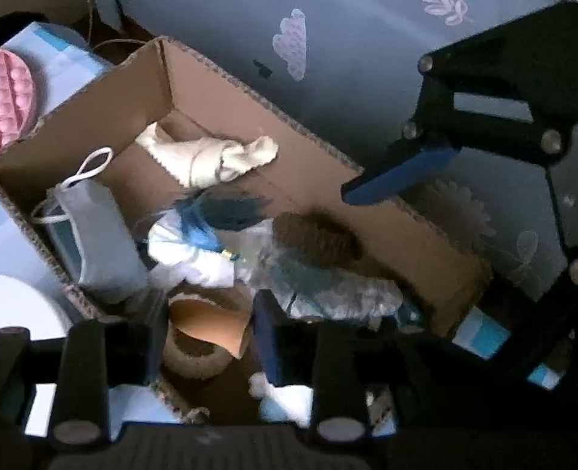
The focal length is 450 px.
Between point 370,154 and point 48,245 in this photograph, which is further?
point 370,154

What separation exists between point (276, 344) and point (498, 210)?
23.82 inches

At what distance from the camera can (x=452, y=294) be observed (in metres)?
0.212

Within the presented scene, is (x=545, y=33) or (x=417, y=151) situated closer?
(x=545, y=33)

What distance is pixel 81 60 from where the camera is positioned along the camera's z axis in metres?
0.336

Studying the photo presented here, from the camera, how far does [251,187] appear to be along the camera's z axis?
27.6 cm

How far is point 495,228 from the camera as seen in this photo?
2.119ft

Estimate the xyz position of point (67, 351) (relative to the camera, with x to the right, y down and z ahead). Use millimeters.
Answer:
(-44, 25, 82)

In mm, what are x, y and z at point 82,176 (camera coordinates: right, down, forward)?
(-118, -33, 237)

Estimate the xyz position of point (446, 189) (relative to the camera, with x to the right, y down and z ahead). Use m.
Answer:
(0.247, -0.065, 0.665)

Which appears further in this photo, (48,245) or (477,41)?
(48,245)

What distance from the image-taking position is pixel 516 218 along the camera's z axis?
0.604 m

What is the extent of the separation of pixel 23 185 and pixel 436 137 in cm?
21.6

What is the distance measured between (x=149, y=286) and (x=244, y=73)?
654mm

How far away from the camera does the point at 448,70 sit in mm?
151

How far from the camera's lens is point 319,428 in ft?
0.215

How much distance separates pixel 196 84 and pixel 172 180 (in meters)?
0.063

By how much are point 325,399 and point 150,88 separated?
0.245m

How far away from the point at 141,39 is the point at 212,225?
918 mm

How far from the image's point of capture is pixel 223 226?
231 mm

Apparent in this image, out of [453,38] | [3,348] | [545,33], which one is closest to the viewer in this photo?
[3,348]

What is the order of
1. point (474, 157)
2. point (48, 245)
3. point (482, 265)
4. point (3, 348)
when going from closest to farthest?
1. point (3, 348)
2. point (482, 265)
3. point (48, 245)
4. point (474, 157)

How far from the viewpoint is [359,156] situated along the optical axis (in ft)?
2.489
